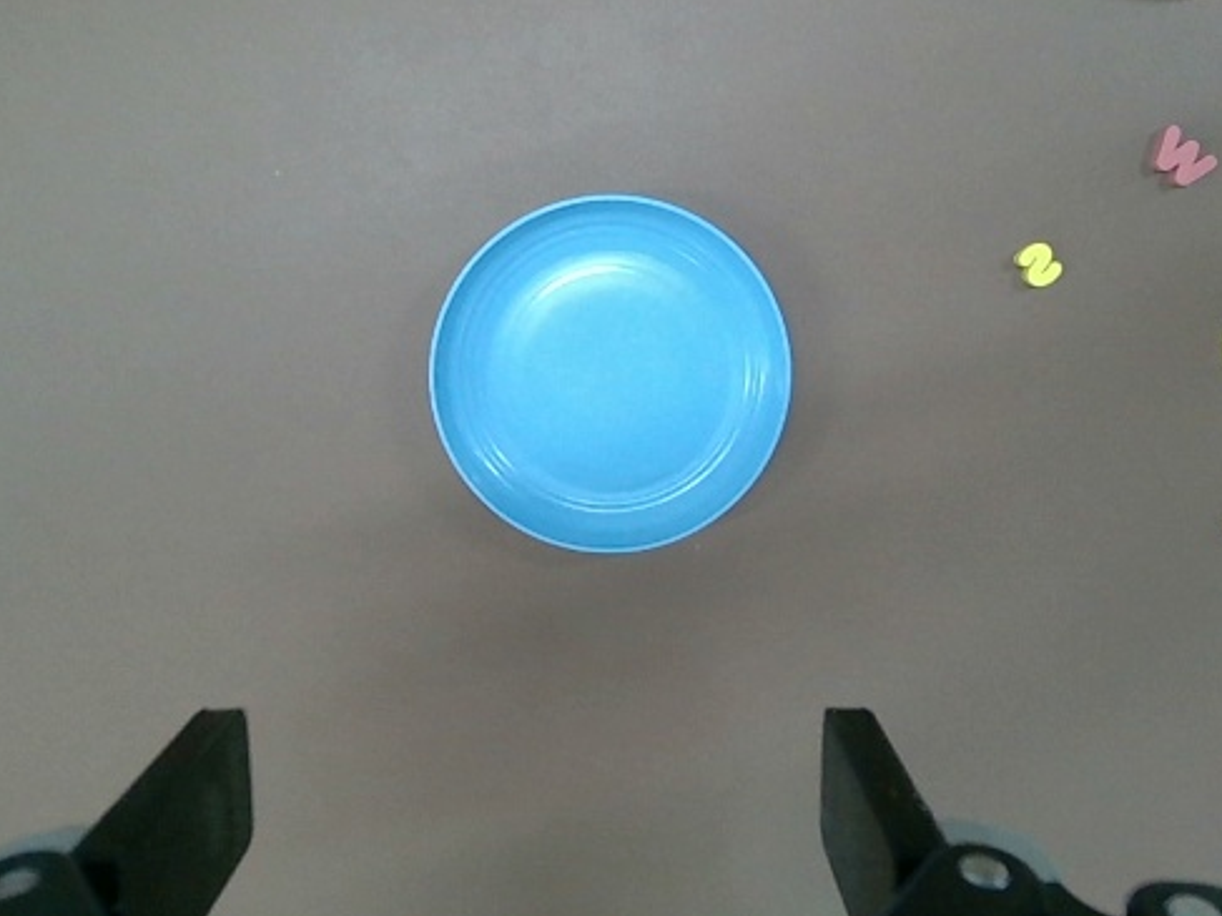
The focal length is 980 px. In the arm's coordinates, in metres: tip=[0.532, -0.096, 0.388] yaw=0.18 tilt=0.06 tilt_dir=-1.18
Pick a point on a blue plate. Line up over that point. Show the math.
Blue plate: at (611, 362)
Going straight down, the gripper lands at: (573, 372)
Offset right in the picture ≈ 0.021 m
Offset up in the picture ≈ 0.004 m
Picture right, in the arm's axes = (cos(yaw), sin(yaw)) = (cos(0.18), sin(0.18)) = (0.984, 0.179)
Picture up, in the arm's axes = (-sin(yaw), cos(yaw)) = (-0.179, 0.984)
Move = offset right × picture right + offset up × picture up = 0.021 × (0.984, 0.179) + 0.004 × (-0.179, 0.984) = (0.020, 0.008) m
Goal = tip + move = (0.532, -0.096) + (0.020, 0.008) = (0.552, -0.088) m
Length of the move = √(0.020² + 0.008²) = 0.022 m
Lined up before moving (within 0.02 m)? 0.022 ≥ 0.02, so no
